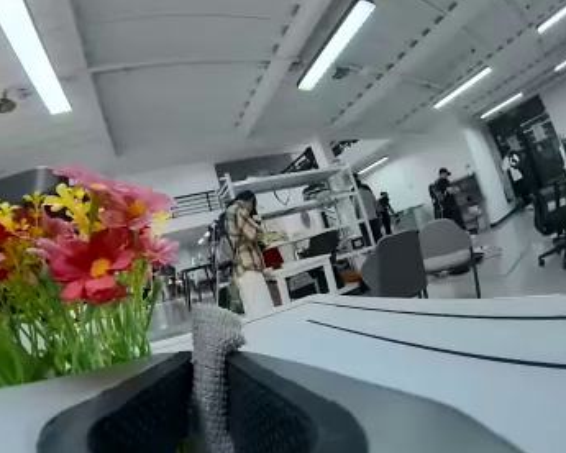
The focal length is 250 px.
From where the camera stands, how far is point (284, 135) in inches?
176.62

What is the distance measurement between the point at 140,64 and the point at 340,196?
319.4cm

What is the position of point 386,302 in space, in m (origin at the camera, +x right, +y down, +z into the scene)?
(0.175, 0.123, 0.409)

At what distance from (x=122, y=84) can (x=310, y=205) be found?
296.8 centimetres

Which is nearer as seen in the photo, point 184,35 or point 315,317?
point 315,317

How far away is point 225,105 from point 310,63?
52.41 inches

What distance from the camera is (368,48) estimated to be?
2.952m

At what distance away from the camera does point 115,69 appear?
5.900ft

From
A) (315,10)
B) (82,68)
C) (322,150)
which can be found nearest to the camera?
(82,68)

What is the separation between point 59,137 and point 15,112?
71.5 cm

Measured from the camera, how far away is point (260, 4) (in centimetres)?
183.4

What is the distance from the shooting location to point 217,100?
3014 millimetres

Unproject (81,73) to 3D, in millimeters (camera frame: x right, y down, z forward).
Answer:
(-1635, -1383, 1456)

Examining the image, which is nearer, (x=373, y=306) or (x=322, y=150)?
(x=373, y=306)

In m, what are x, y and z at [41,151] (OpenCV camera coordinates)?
(-3.121, -1.063, 2.201)

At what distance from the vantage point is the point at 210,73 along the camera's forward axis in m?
2.469

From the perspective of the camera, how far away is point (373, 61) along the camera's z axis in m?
3.273

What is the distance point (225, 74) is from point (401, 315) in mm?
3050

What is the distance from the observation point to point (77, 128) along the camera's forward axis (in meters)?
2.234

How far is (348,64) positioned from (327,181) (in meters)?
1.877

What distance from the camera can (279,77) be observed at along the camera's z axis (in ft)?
8.982

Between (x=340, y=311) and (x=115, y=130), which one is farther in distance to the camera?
(x=115, y=130)

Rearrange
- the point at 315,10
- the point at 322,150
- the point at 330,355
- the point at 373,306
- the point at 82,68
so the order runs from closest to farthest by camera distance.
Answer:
the point at 330,355 → the point at 373,306 → the point at 82,68 → the point at 315,10 → the point at 322,150
